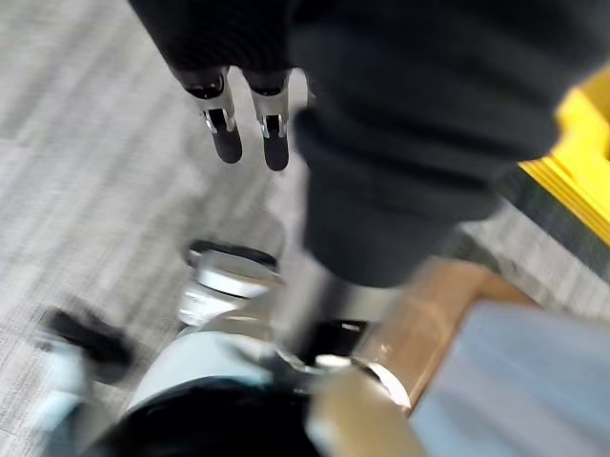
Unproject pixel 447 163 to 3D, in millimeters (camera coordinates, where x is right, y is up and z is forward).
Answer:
(32, 18, 69)

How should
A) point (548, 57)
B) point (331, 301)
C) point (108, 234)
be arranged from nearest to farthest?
point (548, 57) → point (331, 301) → point (108, 234)

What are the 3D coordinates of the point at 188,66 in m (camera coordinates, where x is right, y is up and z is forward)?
(-0.039, 0.053, 0.089)

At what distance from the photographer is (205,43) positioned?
0.078 m

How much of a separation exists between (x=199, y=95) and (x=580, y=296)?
1.008 metres

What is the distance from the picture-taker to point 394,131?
68 millimetres

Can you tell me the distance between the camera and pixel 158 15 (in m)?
0.074

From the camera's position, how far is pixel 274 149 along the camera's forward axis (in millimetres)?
191

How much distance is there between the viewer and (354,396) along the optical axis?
11.4 centimetres

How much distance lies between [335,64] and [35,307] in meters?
0.653

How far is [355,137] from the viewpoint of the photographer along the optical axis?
0.071 m

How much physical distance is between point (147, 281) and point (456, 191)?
0.565 meters

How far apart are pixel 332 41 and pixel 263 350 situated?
0.133 meters

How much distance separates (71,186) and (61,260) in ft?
0.423

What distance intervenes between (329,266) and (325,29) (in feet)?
0.226

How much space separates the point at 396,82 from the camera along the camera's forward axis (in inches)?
2.38

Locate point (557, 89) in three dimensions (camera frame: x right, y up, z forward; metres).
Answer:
(0.051, 0.031, 0.059)

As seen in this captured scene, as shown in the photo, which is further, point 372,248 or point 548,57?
point 372,248

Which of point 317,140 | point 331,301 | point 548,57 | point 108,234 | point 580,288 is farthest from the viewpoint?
point 580,288

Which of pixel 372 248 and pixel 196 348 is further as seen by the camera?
pixel 196 348

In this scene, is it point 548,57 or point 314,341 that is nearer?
point 548,57

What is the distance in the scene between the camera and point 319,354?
0.410ft

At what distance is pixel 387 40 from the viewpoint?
0.187 ft
